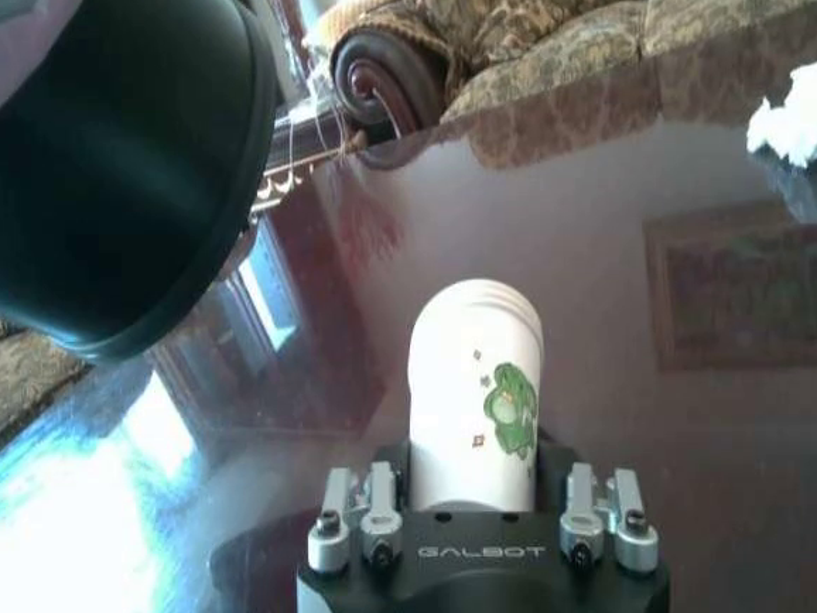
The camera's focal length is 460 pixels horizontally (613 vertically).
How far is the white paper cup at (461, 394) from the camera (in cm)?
22.1
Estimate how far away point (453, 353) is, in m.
0.217
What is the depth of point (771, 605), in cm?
18.8
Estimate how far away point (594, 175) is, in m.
0.531
